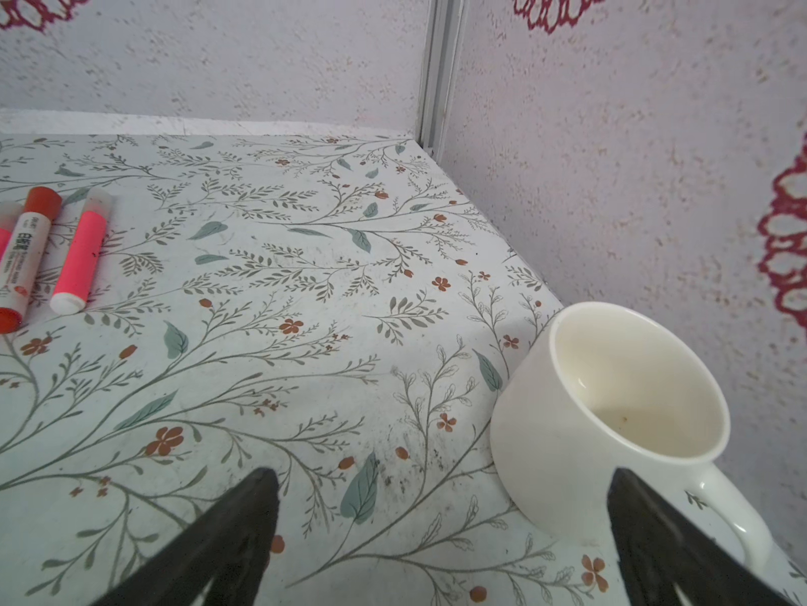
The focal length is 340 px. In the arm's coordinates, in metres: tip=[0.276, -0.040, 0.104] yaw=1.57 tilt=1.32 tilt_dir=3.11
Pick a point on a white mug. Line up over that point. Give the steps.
White mug: pixel (618, 399)
Going straight down, the gripper lands at: (412, 575)
Gap right in the image ≈ 0.122 m
Gap up in the image ≈ 0.080 m
Image right, in the arm's axes = (cos(yaw), sin(yaw)) = (cos(1.57), sin(1.57)) = (0.001, 1.000)
Image up, in the arm's axes = (-sin(yaw), cos(yaw)) = (-1.000, 0.001)
Move = gap right · image right + gap up · image up = 0.122 · (0.001, 1.000) + 0.080 · (-1.000, 0.001) = (-0.080, 0.122) m
New position = tip + move = (0.276, -0.040) + (-0.080, 0.122) = (0.196, 0.082) m
Distance to move = √((-0.080)² + 0.122²) = 0.146 m
Lined up already (within 0.02 m)? 0.146 ≥ 0.02, so no
